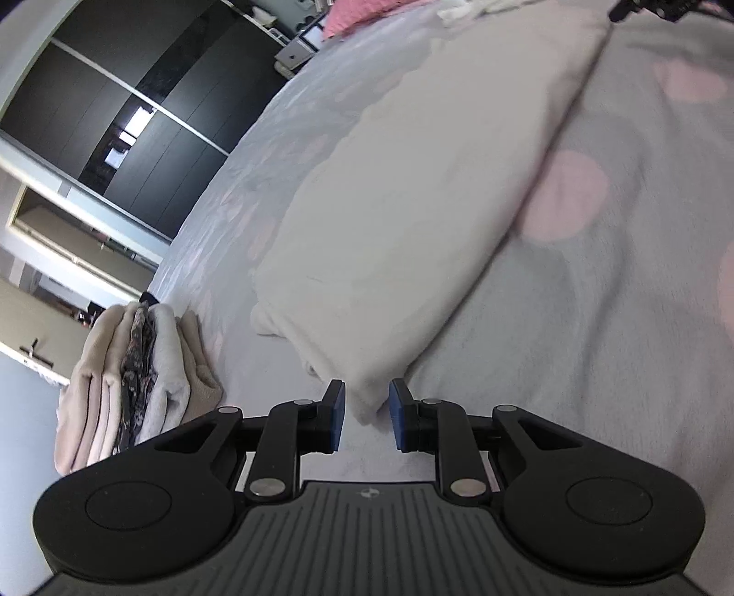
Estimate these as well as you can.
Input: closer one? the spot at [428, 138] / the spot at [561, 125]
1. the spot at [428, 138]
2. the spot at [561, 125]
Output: 2
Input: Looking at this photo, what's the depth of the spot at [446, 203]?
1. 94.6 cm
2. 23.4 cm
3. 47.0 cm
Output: 2
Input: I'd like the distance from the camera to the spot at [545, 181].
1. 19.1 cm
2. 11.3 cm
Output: 1
